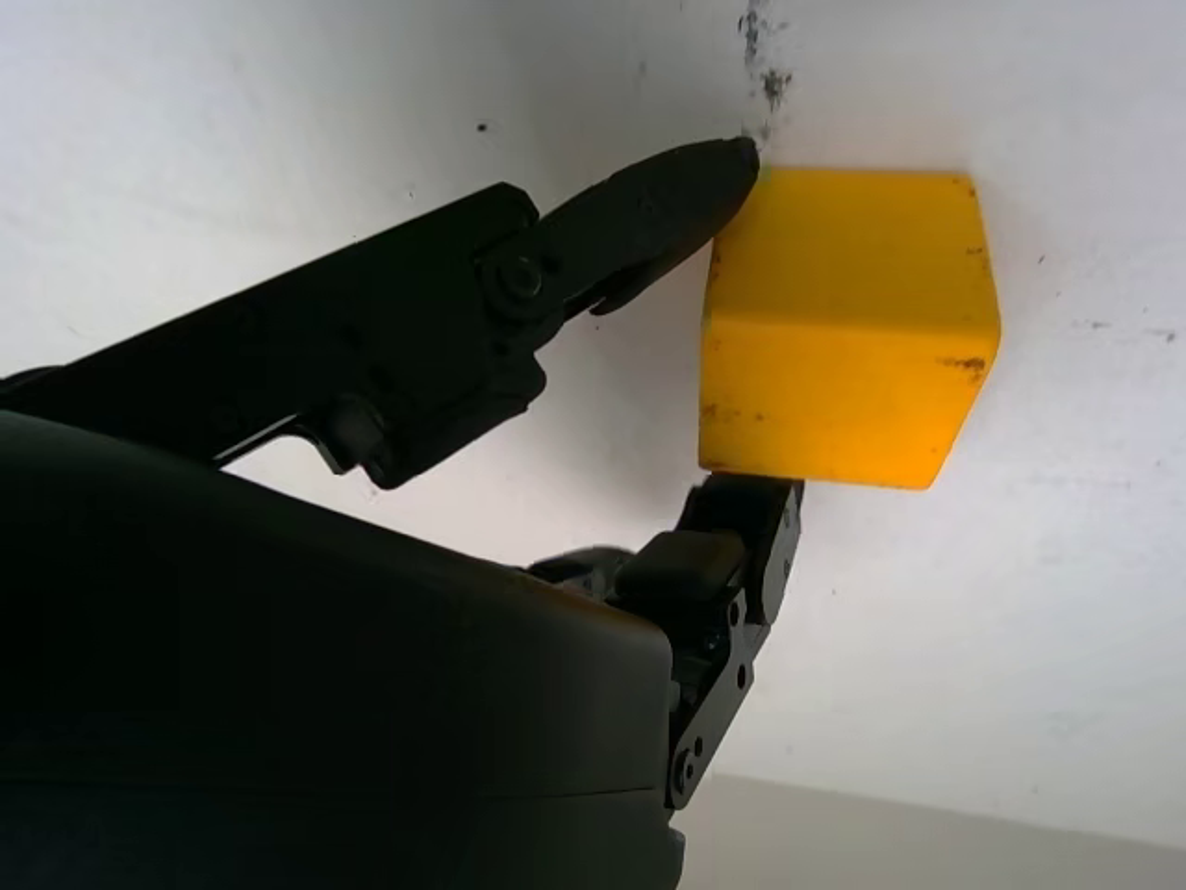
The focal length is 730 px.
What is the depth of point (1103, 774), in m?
0.426
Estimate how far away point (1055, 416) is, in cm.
19.9
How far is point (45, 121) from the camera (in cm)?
17.6
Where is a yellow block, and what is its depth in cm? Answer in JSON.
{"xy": [855, 323], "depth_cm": 12.0}
